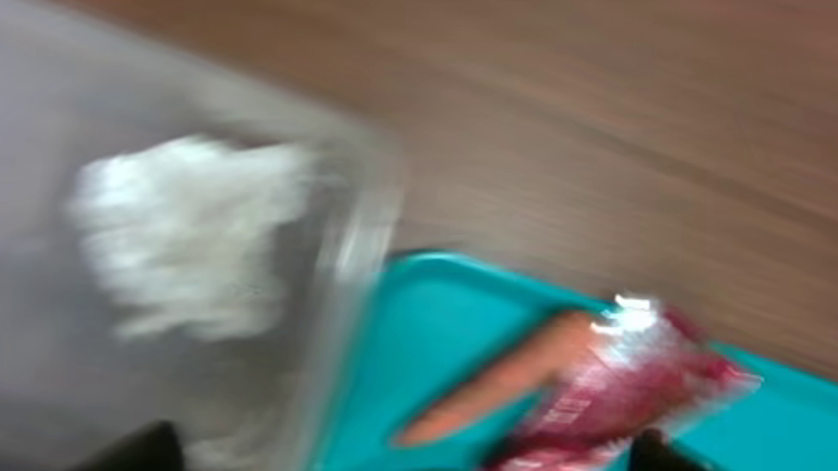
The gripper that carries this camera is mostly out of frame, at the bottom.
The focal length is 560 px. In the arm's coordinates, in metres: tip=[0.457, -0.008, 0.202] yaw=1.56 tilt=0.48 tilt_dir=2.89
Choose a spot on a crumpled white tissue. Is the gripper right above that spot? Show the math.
Crumpled white tissue: pixel (185, 256)
Spot straight below the gripper: (355, 321)
Error right in the picture ~ -0.087 m
Error up in the picture ~ 0.033 m
Picture right, in the arm's axes = (cos(yaw), sin(yaw)) = (cos(1.56), sin(1.56)) = (0.011, 1.000)
Picture up, in the arm's axes = (-sin(yaw), cos(yaw)) = (-1.000, 0.011)
Move = error right * picture right + error up * picture up = -0.087 * (0.011, 1.000) + 0.033 * (-1.000, 0.011) = (-0.034, -0.087) m
New position = tip + move = (0.457, -0.008) + (-0.034, -0.087) = (0.423, -0.095) m
Distance to move = sqrt((-0.034)**2 + (-0.087)**2) = 0.093 m
Lined up (within 0.02 m)? 0.093 >= 0.02, so no
